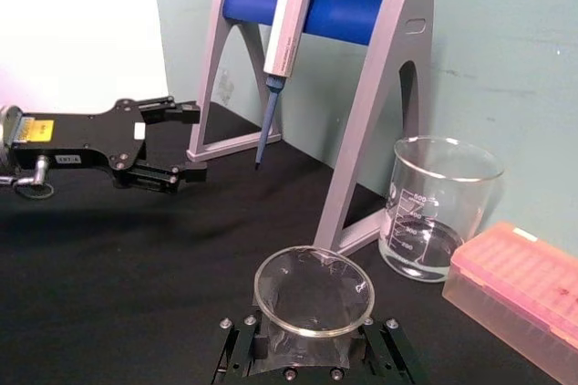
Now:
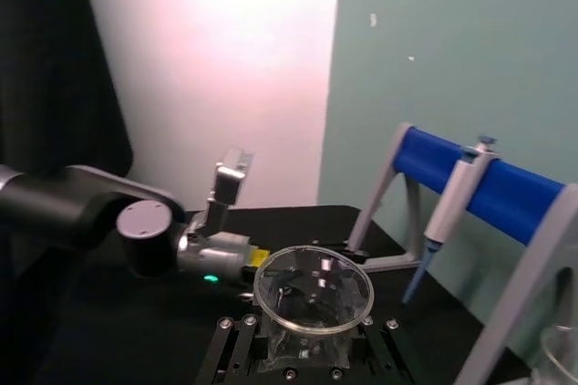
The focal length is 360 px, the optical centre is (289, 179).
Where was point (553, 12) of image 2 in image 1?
out of view
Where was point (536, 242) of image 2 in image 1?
[376, 33]
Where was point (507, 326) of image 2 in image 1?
[358, 141]
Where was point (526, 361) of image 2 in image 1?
[383, 195]
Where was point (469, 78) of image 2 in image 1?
out of view
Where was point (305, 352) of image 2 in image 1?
moved
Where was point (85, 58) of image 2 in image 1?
out of view
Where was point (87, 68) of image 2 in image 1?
out of view
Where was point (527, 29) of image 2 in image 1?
out of view
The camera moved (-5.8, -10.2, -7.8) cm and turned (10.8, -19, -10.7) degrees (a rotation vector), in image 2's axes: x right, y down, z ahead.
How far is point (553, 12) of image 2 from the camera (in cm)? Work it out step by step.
Match in image 1: out of view, so can't triangulate
Estimated depth: about 43.4 cm
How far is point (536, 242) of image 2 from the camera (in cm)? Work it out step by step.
Match in image 1: (376, 33)
Lens distortion: small
With the camera's turn undone = (376, 33) rotated by (-10.8, 19, 10.7) degrees = (533, 123)
Parallax in y = 123 - 242 = -119 px
Pixels from centre = 123 - 179 = -56 px
Depth = (focal length * move down - pixels from centre * move ahead) / parallax = (360 * (-10.2) - (-56) * (-7.8)) / (-119) = (-3672 - 436.8) / (-119) = -4108.8 / (-119) = 34.5 cm
